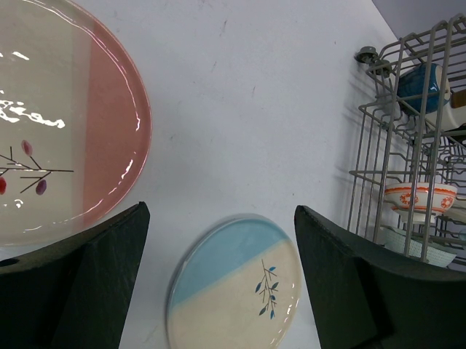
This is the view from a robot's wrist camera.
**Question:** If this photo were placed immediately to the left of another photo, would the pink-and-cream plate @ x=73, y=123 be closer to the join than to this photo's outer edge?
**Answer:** no

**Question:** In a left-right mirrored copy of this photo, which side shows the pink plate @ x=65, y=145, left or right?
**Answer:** right

